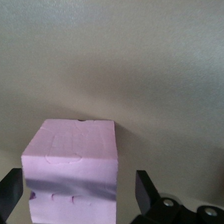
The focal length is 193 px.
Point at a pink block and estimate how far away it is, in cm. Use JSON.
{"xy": [72, 164], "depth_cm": 12.1}
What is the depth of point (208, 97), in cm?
15.9
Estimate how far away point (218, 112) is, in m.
0.163
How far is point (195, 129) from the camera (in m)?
0.170
